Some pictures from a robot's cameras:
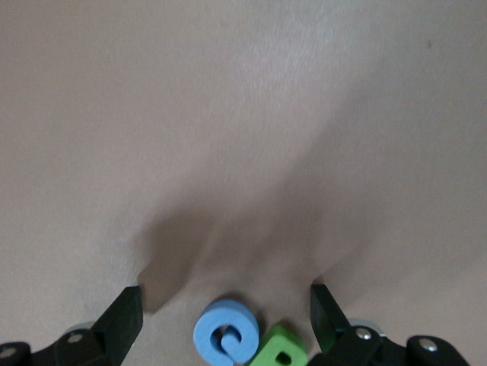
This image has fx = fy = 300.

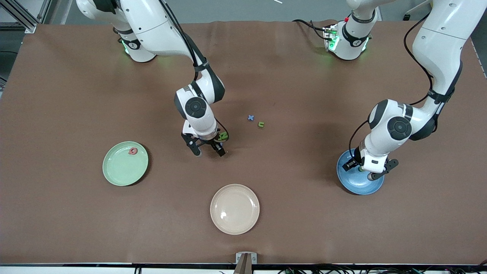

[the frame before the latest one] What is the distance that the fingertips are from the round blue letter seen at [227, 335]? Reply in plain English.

roughly 26 mm

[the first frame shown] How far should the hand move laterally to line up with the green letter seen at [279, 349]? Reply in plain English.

My estimate is 28 mm to the right.

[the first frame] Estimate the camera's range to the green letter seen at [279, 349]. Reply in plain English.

144 mm from the camera.

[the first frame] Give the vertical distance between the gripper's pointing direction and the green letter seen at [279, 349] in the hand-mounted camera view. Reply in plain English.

About 19 mm down.

